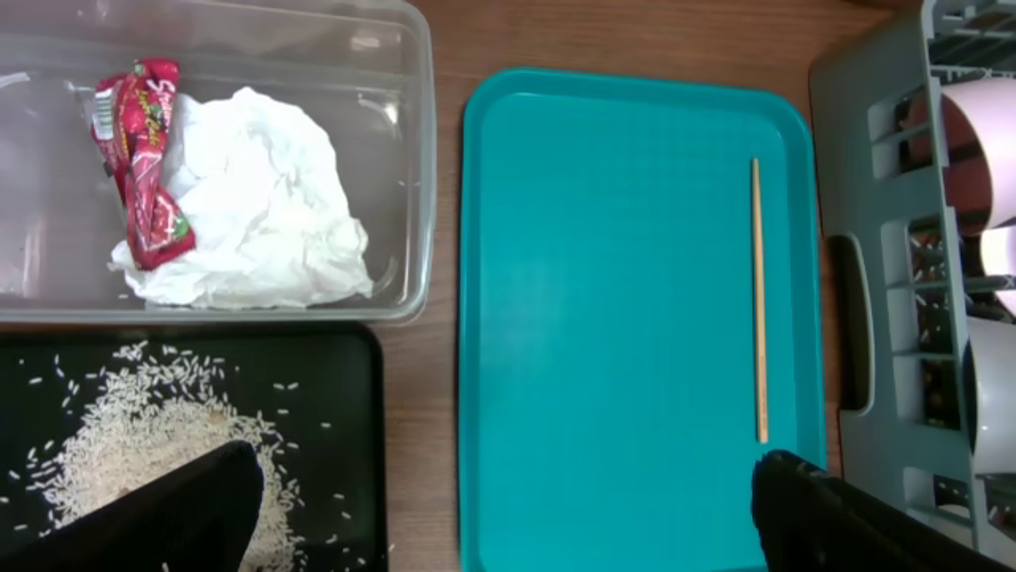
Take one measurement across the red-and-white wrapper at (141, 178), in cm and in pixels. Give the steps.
Physical size ≈ 12.7 cm
Endpoints: (131, 71), (150, 269)
Size in the image = √((150 − 131)² + (269 − 71)²) = 199 px
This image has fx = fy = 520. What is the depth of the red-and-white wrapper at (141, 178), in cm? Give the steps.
Distance from the camera = focal length × physical size / size in the image = 520 × 12.7 / 199 = 33.2 cm
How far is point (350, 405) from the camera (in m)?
0.370
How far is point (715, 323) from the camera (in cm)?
43.1
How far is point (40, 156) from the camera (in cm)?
34.4
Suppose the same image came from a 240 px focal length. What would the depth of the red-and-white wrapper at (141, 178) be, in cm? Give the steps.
Distance from the camera = focal length × physical size / size in the image = 240 × 12.7 / 199 = 15.3 cm
